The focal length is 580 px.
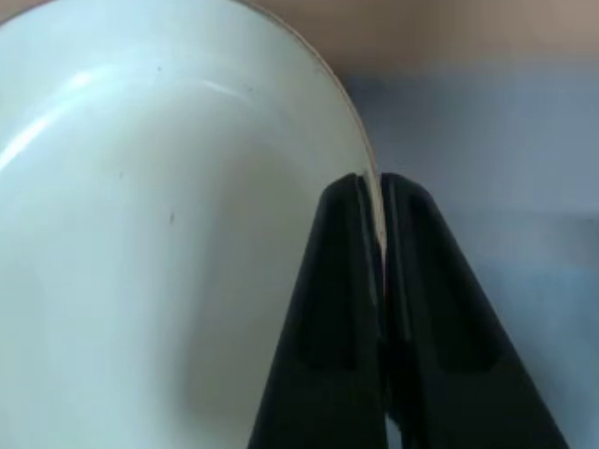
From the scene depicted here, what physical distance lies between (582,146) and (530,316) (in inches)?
16.09

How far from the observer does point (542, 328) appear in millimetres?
852

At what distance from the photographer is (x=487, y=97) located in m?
0.58

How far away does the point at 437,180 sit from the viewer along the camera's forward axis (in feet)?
1.89

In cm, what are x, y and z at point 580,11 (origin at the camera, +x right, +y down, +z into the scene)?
(10.0, -7.5, 19.9)

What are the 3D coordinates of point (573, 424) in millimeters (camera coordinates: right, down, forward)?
(393, 287, 820)

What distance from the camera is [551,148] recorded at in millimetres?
536

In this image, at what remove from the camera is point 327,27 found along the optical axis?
24.2cm

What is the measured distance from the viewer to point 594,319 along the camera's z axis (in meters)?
0.82

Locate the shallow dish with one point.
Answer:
(84, 282)

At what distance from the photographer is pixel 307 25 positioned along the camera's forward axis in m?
0.25

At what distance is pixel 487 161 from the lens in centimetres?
56.0
